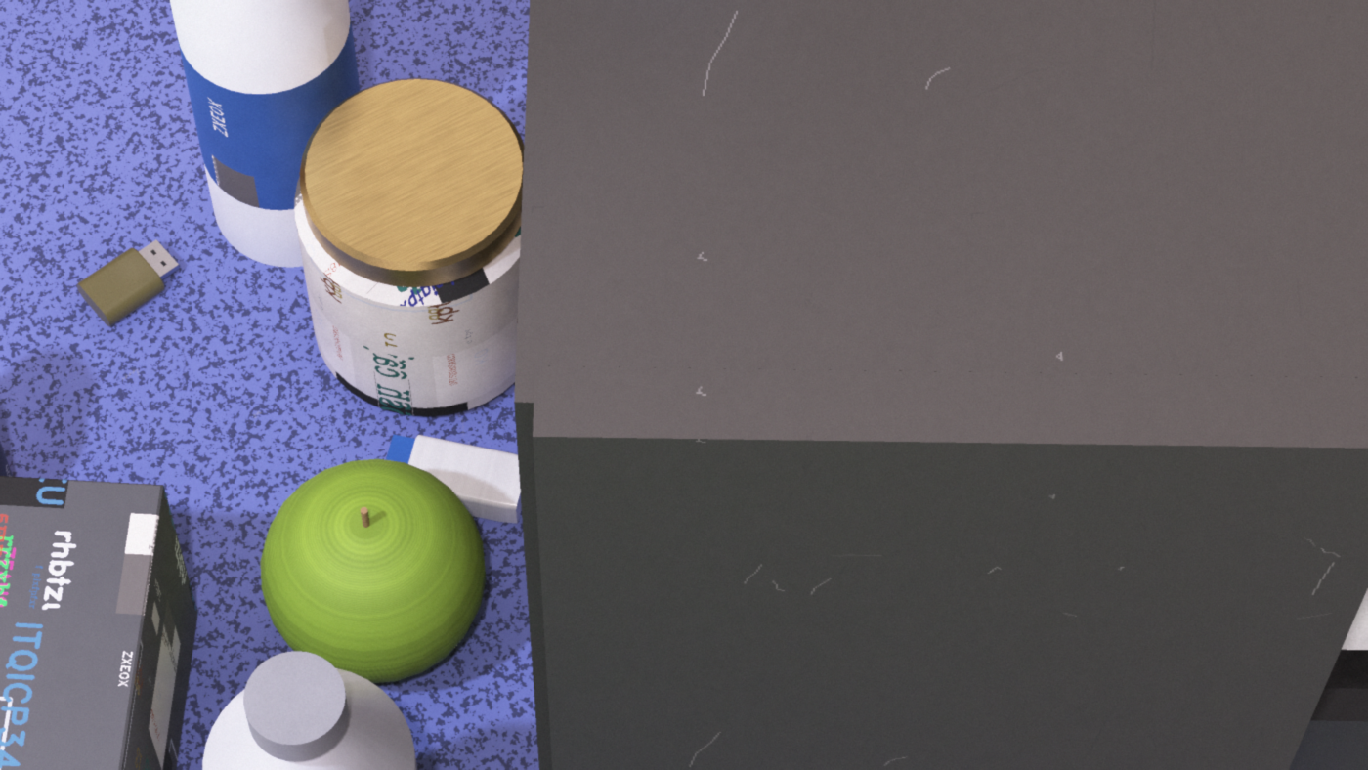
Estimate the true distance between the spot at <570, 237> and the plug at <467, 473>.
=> approximately 59 cm
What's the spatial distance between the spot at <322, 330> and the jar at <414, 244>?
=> approximately 8 cm
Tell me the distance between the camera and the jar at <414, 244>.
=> approximately 114 cm
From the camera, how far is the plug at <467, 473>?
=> approximately 120 cm
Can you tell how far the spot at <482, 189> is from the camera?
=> approximately 115 cm
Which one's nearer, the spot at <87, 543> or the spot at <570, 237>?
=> the spot at <570, 237>
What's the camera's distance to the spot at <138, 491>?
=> approximately 110 cm
